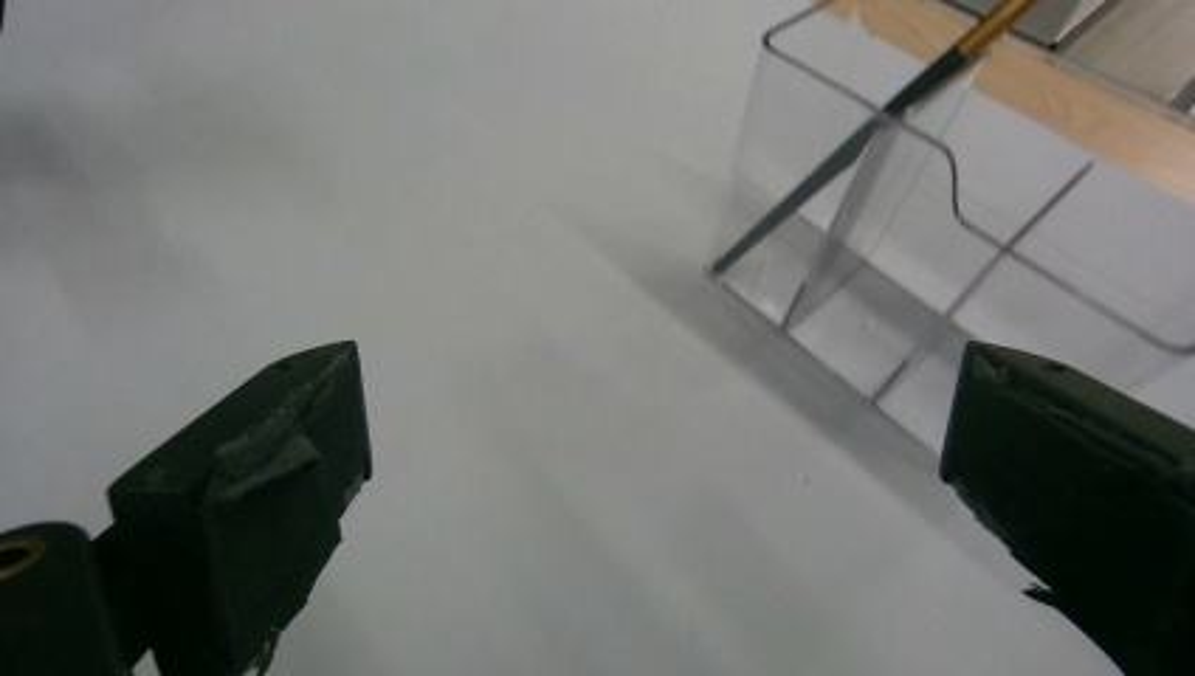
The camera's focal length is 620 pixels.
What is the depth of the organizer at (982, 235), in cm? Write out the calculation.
True size ≈ 12.4 cm
Edge pixels: (743, 130), (1148, 381)
Size in the image = √((1148 - 743)² + (381 - 130)²) = 476 px
Distance from the camera = focal length × true size / size in the image = 620 × 12.4 / 476 = 16.2 cm
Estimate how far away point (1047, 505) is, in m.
0.07
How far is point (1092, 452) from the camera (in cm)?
6.6
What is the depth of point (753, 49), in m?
0.34
